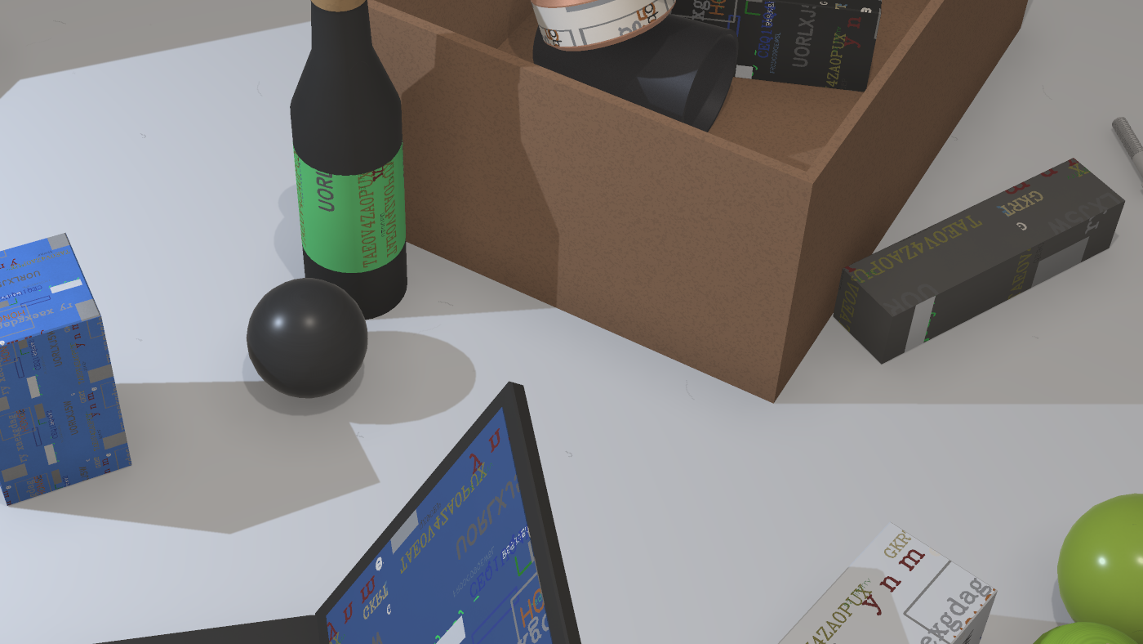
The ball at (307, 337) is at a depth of 103 centimetres.
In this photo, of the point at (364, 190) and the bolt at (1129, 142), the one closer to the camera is the point at (364, 190).
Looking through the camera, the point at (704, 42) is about 118 centimetres away.
